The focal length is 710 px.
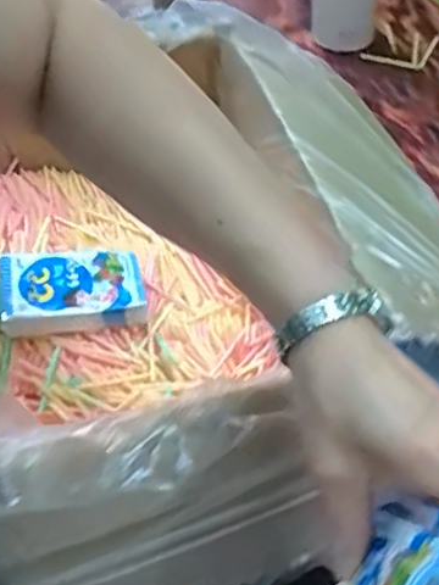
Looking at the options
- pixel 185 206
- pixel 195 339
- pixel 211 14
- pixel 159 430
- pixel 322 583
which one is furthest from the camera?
pixel 211 14

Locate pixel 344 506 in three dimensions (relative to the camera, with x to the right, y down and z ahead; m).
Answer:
(0.056, 0.096, 0.311)

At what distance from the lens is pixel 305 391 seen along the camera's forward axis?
1.007 ft

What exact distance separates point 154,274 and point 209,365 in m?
0.119

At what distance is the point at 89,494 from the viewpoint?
0.363 metres

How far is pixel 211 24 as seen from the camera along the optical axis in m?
0.664

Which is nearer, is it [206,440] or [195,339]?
[206,440]

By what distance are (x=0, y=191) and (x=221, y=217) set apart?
40.6cm

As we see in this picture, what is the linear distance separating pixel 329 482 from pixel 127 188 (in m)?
0.179

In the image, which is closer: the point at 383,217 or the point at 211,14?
the point at 383,217

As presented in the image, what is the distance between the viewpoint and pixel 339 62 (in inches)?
29.34

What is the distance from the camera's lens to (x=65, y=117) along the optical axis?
35.6 cm

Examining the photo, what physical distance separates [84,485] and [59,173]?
16.86 inches

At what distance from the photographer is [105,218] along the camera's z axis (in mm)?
668

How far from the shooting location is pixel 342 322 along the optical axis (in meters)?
0.314

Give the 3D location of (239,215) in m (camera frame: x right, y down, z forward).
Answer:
(0.010, -0.037, 0.337)

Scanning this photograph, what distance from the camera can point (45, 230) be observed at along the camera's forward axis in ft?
2.107

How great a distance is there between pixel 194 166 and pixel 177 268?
0.982 feet

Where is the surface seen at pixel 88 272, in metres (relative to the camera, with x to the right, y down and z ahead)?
(-0.104, -0.016, 0.574)

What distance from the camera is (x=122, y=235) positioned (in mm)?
653

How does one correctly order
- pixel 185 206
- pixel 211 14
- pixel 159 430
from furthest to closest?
pixel 211 14 > pixel 159 430 > pixel 185 206

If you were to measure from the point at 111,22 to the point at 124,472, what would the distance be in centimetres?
22.9

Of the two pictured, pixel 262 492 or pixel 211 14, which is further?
pixel 211 14
